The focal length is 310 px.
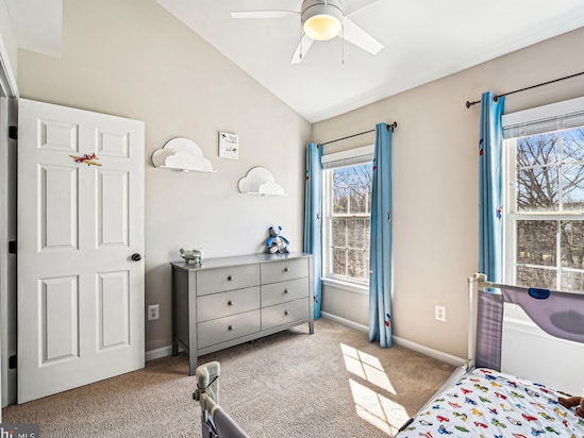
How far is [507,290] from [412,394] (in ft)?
3.30

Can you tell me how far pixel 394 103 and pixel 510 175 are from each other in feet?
4.13

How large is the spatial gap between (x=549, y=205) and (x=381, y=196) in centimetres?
129

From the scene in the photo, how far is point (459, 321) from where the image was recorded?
248 cm

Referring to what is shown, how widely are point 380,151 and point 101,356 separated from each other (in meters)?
2.94

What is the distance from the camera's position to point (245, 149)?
3318 millimetres

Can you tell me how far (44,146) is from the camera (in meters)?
2.22

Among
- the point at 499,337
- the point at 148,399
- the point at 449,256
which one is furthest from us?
the point at 449,256

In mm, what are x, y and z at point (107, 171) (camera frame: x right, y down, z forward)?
(-1421, -367, 2446)

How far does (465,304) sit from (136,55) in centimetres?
347

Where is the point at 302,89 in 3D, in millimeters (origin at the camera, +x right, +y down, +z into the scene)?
(124, -1403, 3324)

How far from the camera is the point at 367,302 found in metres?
3.24

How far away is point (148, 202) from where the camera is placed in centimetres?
274

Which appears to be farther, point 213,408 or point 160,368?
point 160,368

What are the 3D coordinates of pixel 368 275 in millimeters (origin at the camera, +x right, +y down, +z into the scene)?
(847, 625, 3308)

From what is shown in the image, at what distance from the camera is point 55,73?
7.79 feet

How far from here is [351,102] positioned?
3.28 m

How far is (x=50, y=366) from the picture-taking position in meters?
2.23

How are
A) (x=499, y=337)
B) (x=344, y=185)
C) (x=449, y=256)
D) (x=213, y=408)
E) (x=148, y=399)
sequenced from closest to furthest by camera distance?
1. (x=213, y=408)
2. (x=499, y=337)
3. (x=148, y=399)
4. (x=449, y=256)
5. (x=344, y=185)

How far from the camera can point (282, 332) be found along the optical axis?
3309mm

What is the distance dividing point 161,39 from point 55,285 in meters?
2.21

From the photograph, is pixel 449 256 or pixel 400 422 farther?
pixel 449 256

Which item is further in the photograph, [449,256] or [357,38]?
[449,256]
